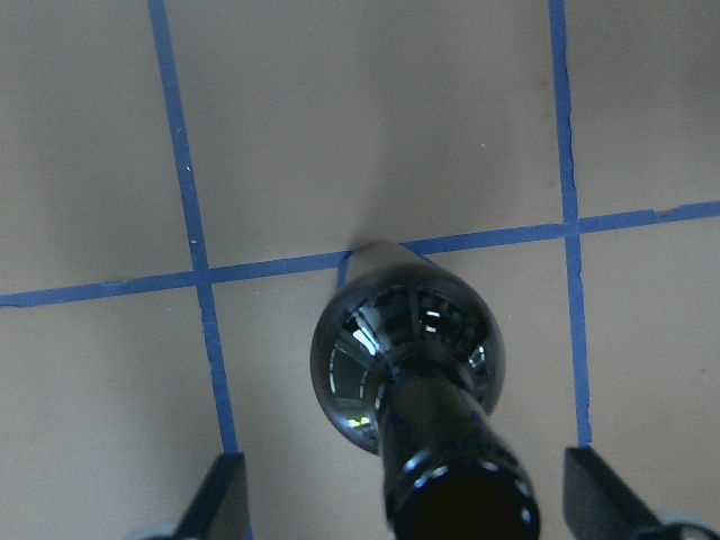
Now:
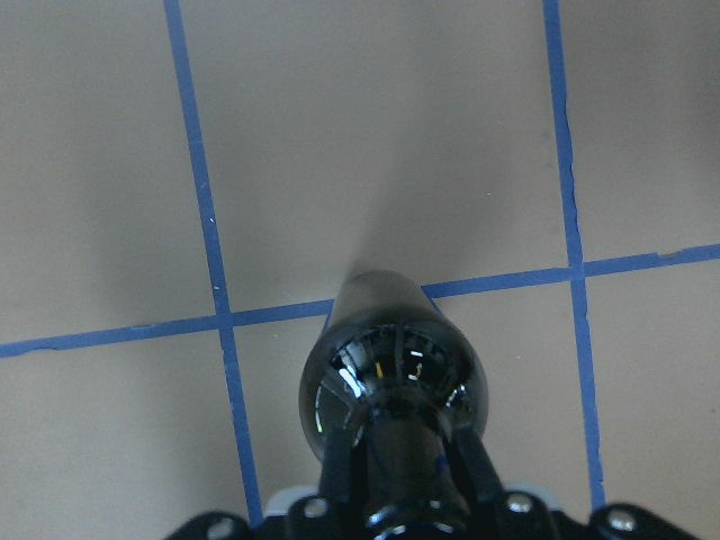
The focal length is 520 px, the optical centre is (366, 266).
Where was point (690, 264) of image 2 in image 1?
[686, 222]
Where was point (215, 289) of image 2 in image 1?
[192, 243]
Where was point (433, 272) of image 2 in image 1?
[424, 227]
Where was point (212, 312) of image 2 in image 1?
[189, 268]
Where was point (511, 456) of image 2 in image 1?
[500, 417]
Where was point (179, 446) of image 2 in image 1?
[154, 409]
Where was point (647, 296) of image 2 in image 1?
[642, 254]
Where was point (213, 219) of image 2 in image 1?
[189, 168]
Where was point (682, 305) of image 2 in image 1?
[676, 263]
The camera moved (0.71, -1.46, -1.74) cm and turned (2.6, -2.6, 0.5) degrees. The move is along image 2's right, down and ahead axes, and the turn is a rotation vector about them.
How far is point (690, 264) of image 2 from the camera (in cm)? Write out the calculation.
Match in image 1: (686, 222)
Lens distortion: small
With the camera's turn undone = (686, 222) rotated by (-2.6, 2.6, -0.5) degrees = (718, 242)
Shift in x = 718 − 690 = 28 px
Pixels from centre = 718 − 366 = 352 px
Depth = (focal length × move right − pixels from centre × move ahead) ÷ shift = (520 × 0.71 − 352 × (-1.74)) ÷ 28 = (369.2 − (-612.48)) ÷ 28 = 981.68 ÷ 28 = 35.1 cm
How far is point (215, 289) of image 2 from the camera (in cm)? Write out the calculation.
Match in image 1: (192, 243)
Lens distortion: small
With the camera's turn undone = (192, 243) rotated by (-2.6, 2.6, -0.5) degrees = (218, 268)
Shift in y = 268 − 289 = -21 px
Pixels from centre = 268 − 266 = 2 px
Depth = (focal length × move down − pixels from centre × move ahead) ÷ shift = (520 × (-1.46) − 2 × (-1.74)) ÷ (-21) = (-759.2 − (-3.48)) ÷ (-21) = -755.72 ÷ (-21) = 36.0 cm
